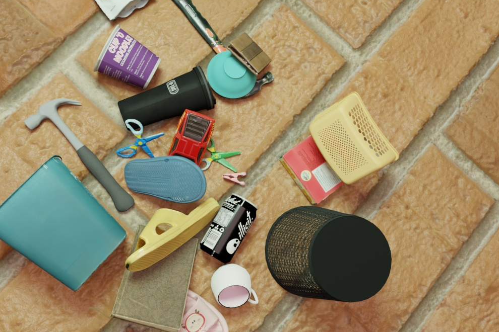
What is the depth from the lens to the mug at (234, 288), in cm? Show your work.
Edge pixels: (212, 290), (254, 290)
Real span across the view ≈ 9.5 cm
Span in the image = 254 - 212 = 42 px
Focal length ≈ 460 px
Distance = focal length * real span / span in the image = 460 * 9.5 / 42 = 104.0 cm
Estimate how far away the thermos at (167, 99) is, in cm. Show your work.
Edge pixels: (122, 119), (208, 82)
Real span across the view ≈ 21.6 cm
Span in the image = sqrt((208 - 122)^2 + (119 - 82)^2) = 94 px
Distance = focal length * real span / span in the image = 460 * 21.6 / 94 = 105.7 cm
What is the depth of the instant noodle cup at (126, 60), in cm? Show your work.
Edge pixels: (104, 46), (154, 73)
Real span across the view ≈ 13.4 cm
Span in the image = sqrt((154 - 104)^2 + (73 - 46)^2) = 57 px
Distance = focal length * real span / span in the image = 460 * 13.4 / 57 = 108.1 cm
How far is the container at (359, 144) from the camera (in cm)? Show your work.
Edge pixels: (329, 106), (374, 172)
Real span across the view ≈ 18.4 cm
Span in the image = sqrt((374 - 329)^2 + (172 - 106)^2) = 80 px
Distance = focal length * real span / span in the image = 460 * 18.4 / 80 = 105.8 cm
